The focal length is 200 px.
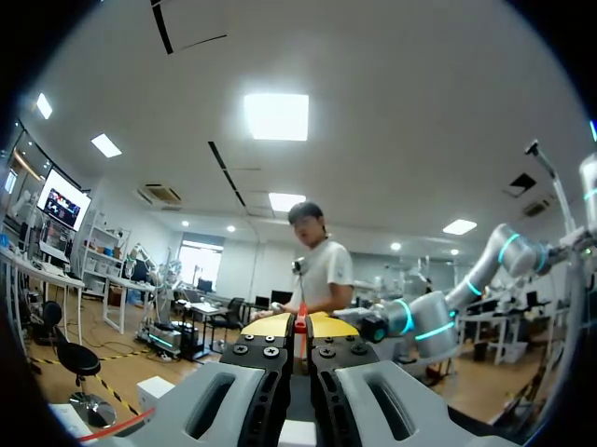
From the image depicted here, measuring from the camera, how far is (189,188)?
3.054 meters

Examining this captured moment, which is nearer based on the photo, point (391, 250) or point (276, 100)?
point (276, 100)

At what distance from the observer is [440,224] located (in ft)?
11.407

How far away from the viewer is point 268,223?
4.186m

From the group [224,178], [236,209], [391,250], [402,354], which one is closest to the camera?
[402,354]

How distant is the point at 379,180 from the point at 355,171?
0.375 meters

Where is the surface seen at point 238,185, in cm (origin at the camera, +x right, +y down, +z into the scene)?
(-102.5, -70.4, 296.0)

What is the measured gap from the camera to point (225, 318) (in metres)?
2.706

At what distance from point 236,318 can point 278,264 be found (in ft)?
7.839

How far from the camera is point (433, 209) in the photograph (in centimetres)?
299.5

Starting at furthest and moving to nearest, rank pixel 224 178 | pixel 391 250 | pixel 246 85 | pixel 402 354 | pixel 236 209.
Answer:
pixel 391 250 > pixel 236 209 > pixel 224 178 > pixel 402 354 > pixel 246 85

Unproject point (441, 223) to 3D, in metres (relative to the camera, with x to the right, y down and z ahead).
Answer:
(2.902, -0.131, 3.413)

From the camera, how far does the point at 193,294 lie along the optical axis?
2.199 m

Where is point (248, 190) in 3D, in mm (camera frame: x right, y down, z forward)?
(-881, -643, 3070)

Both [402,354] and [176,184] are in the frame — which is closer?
[402,354]

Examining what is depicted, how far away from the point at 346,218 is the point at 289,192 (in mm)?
1309

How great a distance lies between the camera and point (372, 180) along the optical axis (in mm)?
2527

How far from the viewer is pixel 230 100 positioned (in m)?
1.462

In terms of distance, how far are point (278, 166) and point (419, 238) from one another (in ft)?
11.927

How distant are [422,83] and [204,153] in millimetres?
2536

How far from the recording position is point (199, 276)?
16.343ft

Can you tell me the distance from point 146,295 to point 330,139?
154.15 inches

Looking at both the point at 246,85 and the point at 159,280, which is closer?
the point at 246,85
